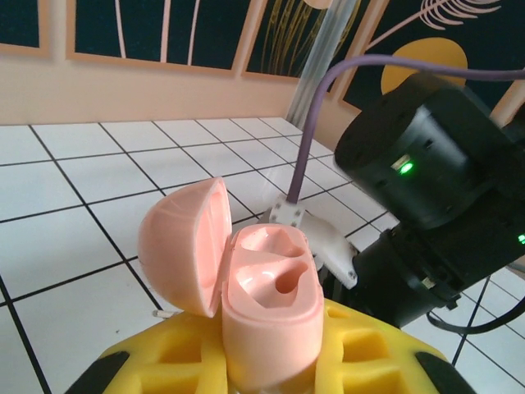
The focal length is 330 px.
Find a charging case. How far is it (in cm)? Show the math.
Position in the image: (267, 283)
Edges: (171, 193), (314, 363)
Apparent span = √((314 − 171)² + (363 − 193)²) = 222 px
Actual span ≈ 4.6 cm
Distance from the camera = focal length × actual span ÷ apparent span = 330 × 4.6 ÷ 222 = 6.8 cm
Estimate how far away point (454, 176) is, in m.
0.163
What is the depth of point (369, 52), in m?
0.772
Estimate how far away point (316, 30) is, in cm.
79.6
